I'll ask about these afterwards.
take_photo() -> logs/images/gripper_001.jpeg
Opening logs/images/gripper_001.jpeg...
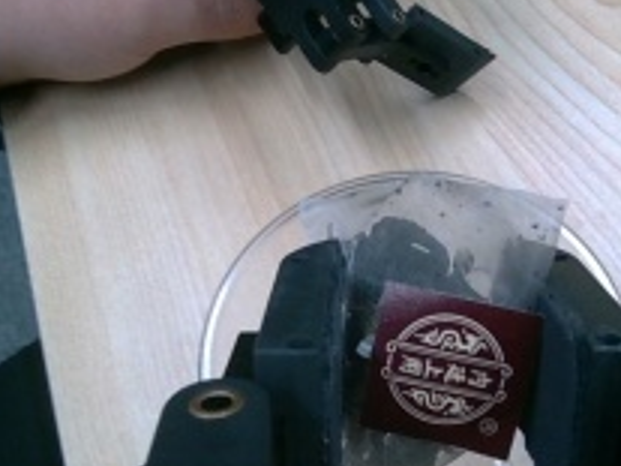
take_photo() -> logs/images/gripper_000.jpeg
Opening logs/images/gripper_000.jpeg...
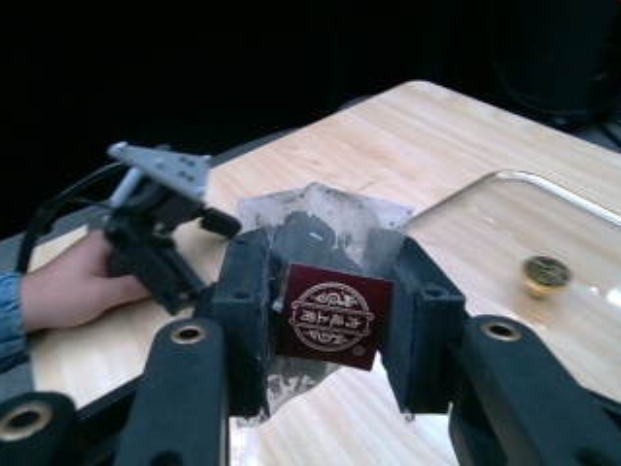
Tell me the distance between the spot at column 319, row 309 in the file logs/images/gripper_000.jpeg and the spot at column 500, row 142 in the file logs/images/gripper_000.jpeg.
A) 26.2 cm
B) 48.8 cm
B
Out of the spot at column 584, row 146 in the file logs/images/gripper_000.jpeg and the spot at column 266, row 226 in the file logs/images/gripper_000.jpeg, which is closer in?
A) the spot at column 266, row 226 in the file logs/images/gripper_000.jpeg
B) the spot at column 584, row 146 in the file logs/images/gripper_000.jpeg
A
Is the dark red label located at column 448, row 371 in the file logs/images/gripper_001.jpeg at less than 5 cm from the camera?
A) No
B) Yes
A
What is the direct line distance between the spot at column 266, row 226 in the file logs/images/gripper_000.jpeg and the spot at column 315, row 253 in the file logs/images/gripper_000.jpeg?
1.3 cm
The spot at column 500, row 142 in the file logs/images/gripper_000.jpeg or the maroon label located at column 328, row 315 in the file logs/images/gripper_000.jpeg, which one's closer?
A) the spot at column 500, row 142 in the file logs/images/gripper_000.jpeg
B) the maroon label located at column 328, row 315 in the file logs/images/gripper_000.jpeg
B
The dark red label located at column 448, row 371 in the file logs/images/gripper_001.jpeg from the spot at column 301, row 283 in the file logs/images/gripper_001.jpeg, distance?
2.3 cm
